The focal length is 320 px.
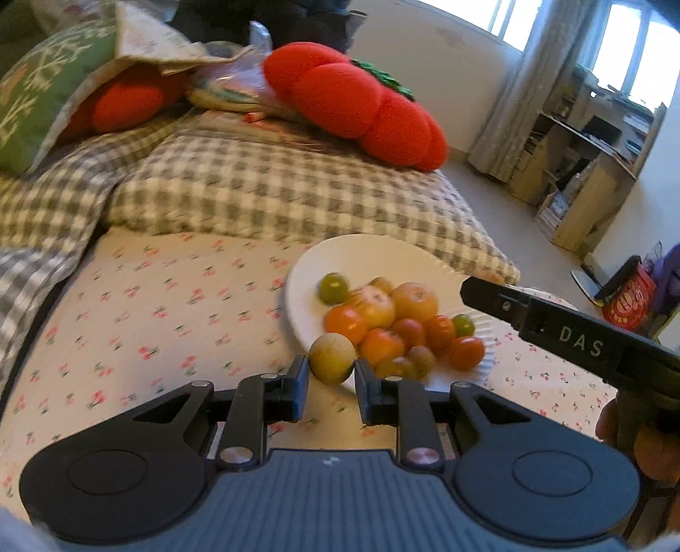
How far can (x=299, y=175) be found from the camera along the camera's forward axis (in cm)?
38.7

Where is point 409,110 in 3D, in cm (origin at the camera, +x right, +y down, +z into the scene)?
(12.7, -28.6, 43.0)

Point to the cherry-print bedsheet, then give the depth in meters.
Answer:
(170,306), 0.283 meters

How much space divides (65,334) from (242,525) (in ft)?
0.991

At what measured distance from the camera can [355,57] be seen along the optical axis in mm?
1726

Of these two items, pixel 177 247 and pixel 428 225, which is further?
pixel 428 225

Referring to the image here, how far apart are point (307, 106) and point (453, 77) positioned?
2.075 m

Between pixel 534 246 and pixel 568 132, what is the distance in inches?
43.21

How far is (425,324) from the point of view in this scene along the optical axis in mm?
291

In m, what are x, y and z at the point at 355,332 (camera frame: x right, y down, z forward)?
(0.022, 0.034, 0.259)

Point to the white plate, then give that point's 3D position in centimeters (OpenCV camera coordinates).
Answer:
[374, 255], at (5.1, -4.1, 35.6)

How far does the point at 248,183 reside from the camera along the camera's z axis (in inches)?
14.03

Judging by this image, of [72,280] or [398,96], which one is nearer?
[72,280]

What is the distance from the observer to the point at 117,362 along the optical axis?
0.228 m

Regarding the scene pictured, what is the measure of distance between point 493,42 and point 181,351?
2.627m

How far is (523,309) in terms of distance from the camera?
0.135 meters

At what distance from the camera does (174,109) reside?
1.698 ft

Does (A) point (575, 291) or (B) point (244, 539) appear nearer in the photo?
(B) point (244, 539)

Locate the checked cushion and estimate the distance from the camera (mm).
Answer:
(298, 191), 372 mm

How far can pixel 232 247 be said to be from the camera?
0.355 metres
